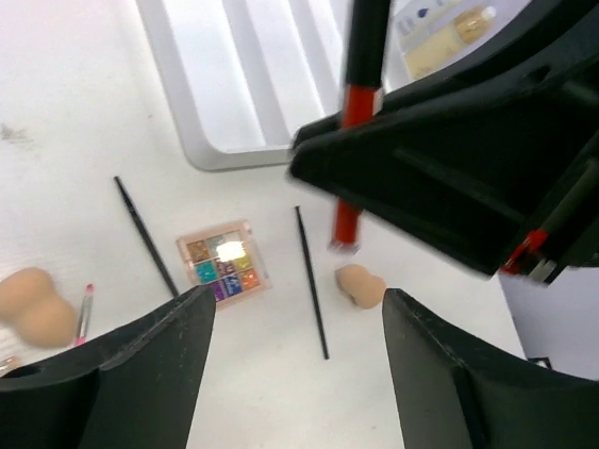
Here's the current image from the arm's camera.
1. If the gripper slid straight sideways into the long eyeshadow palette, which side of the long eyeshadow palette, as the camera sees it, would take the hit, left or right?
Right
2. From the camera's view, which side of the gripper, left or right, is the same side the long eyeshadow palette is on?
Left
